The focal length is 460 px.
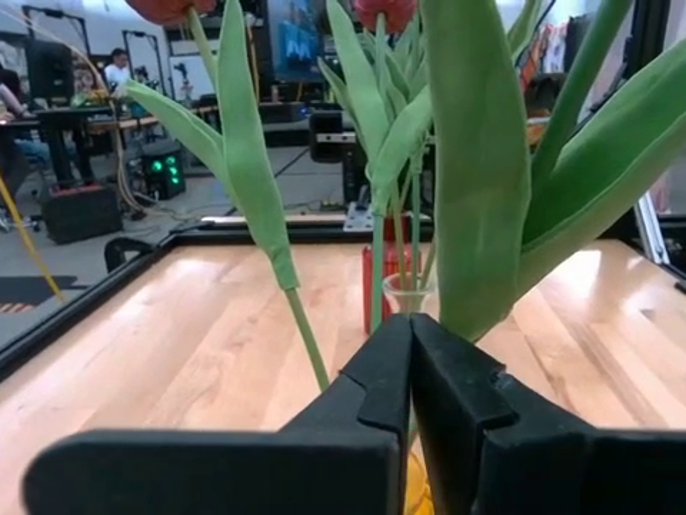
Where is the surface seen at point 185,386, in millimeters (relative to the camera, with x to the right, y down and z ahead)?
(-140, 115, 417)

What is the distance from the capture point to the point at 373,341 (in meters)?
0.088

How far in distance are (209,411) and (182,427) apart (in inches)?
0.97

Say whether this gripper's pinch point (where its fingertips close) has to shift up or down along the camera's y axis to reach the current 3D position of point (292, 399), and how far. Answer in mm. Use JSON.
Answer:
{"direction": "down", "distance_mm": 99}

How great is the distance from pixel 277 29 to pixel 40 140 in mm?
3952

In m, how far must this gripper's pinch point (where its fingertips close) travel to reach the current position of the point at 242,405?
0.312

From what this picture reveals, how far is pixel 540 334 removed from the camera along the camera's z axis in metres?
0.457

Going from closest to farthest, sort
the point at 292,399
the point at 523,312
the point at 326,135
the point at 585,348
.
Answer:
the point at 292,399 → the point at 585,348 → the point at 523,312 → the point at 326,135

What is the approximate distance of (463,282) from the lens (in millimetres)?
103

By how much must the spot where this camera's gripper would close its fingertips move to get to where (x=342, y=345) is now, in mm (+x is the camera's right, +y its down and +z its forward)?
(-16, 68, 357)

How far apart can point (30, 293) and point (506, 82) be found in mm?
3432

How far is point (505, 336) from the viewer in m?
0.458

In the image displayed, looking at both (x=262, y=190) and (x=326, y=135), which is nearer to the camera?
(x=262, y=190)

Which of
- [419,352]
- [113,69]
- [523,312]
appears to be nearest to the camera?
[419,352]

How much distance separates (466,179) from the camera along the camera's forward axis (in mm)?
93

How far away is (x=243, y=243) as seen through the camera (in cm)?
79.7

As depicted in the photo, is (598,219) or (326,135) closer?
(598,219)

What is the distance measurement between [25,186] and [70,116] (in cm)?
94.8

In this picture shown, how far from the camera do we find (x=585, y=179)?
10.0cm

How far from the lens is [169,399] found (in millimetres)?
400

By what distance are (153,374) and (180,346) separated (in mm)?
50

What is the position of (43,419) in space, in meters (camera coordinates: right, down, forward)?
(-0.245, 0.133, 0.388)

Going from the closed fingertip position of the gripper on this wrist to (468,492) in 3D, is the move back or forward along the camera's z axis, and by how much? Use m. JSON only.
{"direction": "back", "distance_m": 0.043}

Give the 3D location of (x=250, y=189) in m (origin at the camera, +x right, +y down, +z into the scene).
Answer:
(-0.032, -0.024, 0.166)

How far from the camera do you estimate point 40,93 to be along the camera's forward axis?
3.986 m

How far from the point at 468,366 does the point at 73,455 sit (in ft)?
0.190

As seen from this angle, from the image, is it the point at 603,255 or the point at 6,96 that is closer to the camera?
the point at 603,255
